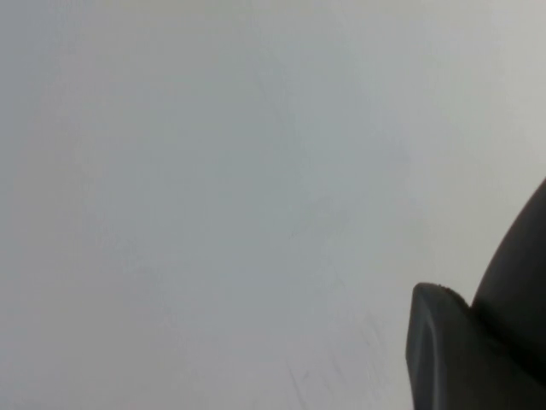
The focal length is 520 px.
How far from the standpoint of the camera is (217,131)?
0.379 m

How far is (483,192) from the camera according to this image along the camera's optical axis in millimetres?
450

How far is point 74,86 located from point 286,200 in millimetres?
169

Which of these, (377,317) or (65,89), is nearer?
(65,89)

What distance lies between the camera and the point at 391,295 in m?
0.439

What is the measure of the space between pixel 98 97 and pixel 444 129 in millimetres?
271

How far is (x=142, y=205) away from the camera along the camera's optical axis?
0.371 metres

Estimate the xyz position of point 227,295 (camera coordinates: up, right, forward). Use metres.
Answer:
(-0.066, -0.036, 0.398)

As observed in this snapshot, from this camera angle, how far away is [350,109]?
0.406 meters

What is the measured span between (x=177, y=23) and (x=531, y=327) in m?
0.327

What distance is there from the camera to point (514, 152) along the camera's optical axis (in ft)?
1.485

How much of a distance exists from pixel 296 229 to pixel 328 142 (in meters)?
0.072

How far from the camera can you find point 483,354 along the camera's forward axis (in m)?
0.087

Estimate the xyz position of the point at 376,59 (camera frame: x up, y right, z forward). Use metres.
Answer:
(0.118, 0.080, 0.406)

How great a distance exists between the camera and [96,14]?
0.346 meters

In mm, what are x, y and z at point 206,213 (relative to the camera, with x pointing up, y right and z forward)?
(-3, -50, 385)

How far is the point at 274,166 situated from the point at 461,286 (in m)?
0.203

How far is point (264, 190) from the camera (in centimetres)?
39.5

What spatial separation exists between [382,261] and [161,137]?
205mm

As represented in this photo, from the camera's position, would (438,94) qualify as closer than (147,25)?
No
